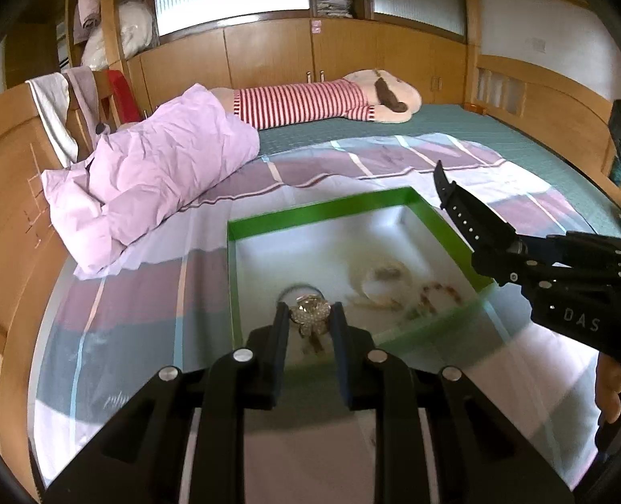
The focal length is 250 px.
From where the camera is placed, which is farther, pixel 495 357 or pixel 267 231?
pixel 267 231

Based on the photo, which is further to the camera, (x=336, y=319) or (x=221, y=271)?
(x=221, y=271)

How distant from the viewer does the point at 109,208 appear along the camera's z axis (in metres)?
0.345

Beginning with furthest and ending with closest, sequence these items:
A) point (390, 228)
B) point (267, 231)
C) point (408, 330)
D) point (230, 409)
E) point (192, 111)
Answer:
point (192, 111) > point (390, 228) > point (267, 231) > point (408, 330) > point (230, 409)

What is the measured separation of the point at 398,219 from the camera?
0.381 m

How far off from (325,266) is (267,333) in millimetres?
247

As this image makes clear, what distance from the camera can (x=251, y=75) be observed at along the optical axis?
2.800 feet

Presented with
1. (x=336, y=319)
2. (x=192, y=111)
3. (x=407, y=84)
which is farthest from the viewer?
(x=407, y=84)

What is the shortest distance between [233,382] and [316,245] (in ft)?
1.000

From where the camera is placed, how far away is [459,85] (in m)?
1.104

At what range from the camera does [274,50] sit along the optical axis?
80.0cm

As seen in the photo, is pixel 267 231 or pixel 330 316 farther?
pixel 267 231

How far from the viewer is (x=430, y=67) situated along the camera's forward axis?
39.36 inches

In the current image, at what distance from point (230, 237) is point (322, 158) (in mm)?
386

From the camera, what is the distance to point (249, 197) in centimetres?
48.7

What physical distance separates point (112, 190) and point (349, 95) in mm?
863

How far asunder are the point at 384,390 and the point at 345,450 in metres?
0.189

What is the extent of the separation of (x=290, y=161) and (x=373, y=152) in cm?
21.9

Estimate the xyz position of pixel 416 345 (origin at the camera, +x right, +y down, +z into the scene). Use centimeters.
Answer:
(11.9, 10.5, 24.5)

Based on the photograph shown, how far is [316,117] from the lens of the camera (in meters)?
0.847

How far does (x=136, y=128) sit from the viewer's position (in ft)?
1.423

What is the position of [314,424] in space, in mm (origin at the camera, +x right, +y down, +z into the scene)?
(5, 170, 199)

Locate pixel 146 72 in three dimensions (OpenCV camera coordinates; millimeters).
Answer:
(-703, -766, 662)
